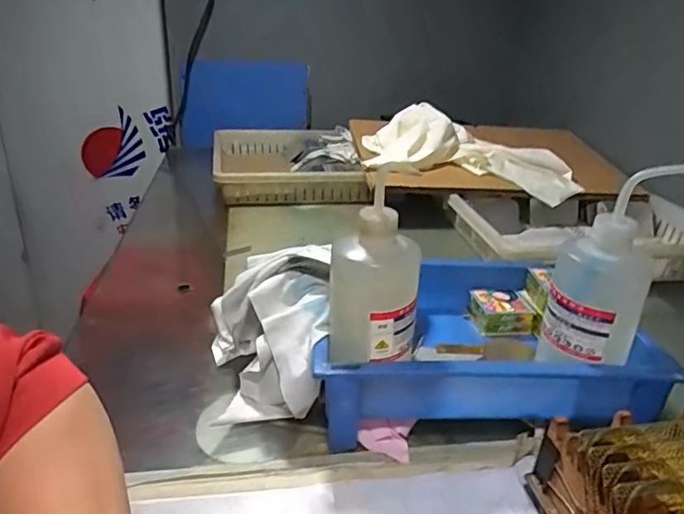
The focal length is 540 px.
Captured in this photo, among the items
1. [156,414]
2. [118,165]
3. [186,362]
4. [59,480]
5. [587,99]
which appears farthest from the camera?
[587,99]

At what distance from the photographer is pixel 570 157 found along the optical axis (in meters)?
1.286

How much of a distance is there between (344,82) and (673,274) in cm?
107.0

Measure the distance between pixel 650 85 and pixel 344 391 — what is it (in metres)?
1.826

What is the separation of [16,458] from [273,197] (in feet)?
2.660

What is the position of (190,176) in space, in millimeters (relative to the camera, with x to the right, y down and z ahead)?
(-429, -229, 1535)

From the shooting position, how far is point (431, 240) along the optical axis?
3.166 ft

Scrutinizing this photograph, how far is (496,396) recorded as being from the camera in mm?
449

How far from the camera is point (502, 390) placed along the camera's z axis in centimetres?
44.4

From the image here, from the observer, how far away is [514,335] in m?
0.583

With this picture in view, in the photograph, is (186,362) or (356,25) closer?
(186,362)

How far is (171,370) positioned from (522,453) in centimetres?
34.0

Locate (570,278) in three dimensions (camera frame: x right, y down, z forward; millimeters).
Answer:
(187, 18, 443)

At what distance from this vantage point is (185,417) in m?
0.488

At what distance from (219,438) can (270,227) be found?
2.029ft

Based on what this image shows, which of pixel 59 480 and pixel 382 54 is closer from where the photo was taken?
pixel 59 480

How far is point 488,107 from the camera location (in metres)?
1.820

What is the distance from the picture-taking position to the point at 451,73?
168.4cm

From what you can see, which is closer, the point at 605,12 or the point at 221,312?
the point at 221,312

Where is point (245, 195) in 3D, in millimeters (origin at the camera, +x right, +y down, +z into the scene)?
(-183, -117, 1026)

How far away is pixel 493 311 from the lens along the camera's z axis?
22.65 inches

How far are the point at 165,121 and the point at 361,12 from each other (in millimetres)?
602

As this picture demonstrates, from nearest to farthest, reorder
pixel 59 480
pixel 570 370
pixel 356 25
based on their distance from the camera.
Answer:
pixel 59 480 → pixel 570 370 → pixel 356 25
